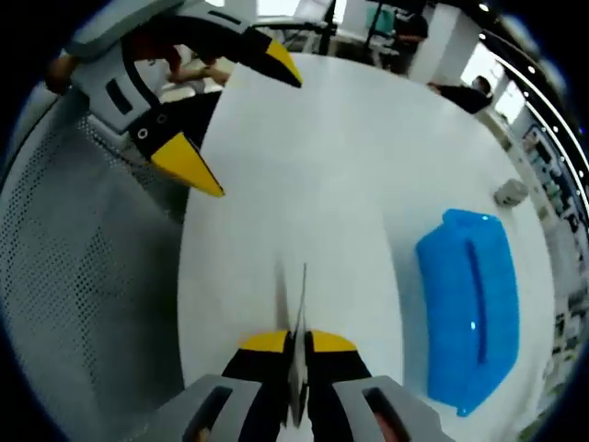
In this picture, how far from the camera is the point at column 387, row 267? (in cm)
14.9
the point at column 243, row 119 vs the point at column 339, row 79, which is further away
point at column 339, row 79
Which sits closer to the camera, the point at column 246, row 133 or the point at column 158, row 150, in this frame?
point at column 158, row 150
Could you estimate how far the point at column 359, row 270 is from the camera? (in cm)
14.5
